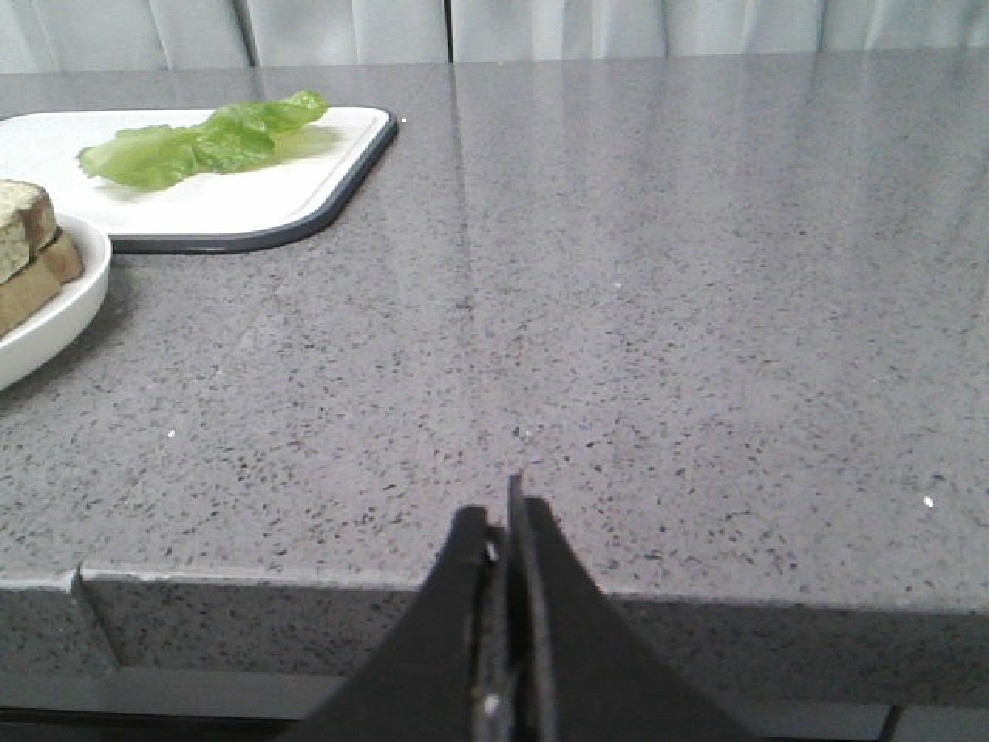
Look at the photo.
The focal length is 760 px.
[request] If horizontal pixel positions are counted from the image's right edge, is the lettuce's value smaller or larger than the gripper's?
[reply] larger
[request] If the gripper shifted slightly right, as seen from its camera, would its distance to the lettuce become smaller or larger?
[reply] larger
